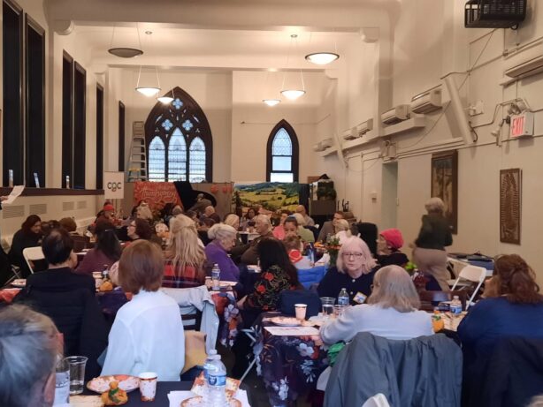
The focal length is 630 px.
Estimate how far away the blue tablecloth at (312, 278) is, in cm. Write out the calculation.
Opposite edges: (297, 270), (327, 270)
Actual size ≈ 29.8 cm
Size in pixels = 327 - 297 = 30 px
Depth = focal length * actual size / size in pixels = 630 * 29.8 / 30 = 625.8 cm
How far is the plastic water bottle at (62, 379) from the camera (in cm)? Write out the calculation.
Opposite edges: (62, 357), (61, 406)
Actual size ≈ 17.7 cm
Size in pixels = sqrt((62 - 61)^2 + (406 - 357)^2) = 49 px
Depth = focal length * actual size / size in pixels = 630 * 17.7 / 49 = 227.6 cm
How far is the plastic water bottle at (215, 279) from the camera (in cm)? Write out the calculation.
Opposite edges: (216, 263), (216, 291)
Actual size ≈ 24.9 cm
Size in pixels = 291 - 263 = 28 px
Depth = focal length * actual size / size in pixels = 630 * 24.9 / 28 = 560.2 cm
